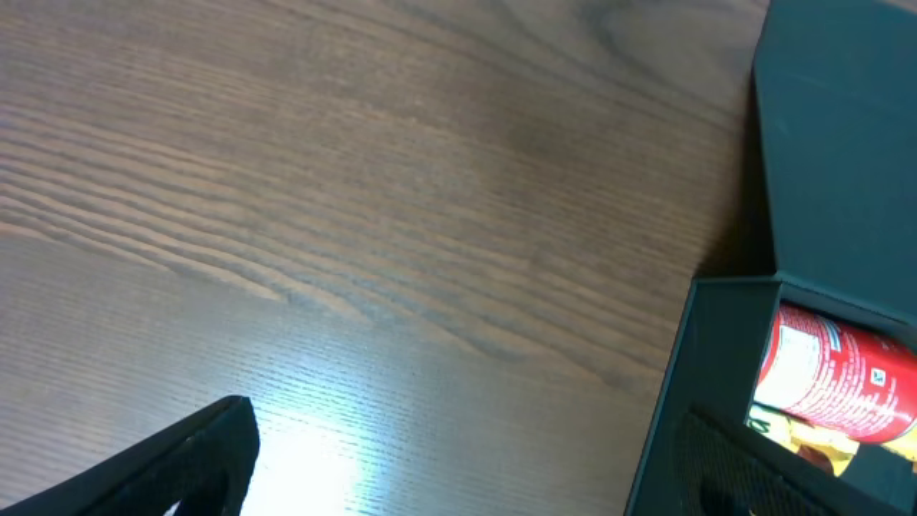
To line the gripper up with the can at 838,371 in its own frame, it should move 20.9 cm right and 9.7 cm down.
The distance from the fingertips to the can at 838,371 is 26.5 cm.
